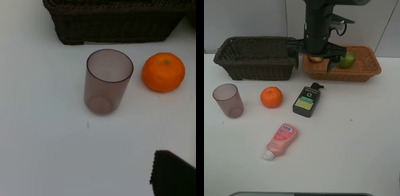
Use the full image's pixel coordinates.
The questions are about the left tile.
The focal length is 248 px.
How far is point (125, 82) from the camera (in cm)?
35.9
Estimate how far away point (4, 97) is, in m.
0.45
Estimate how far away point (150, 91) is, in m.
0.46
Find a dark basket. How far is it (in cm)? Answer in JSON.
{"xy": [114, 24], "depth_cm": 48.1}
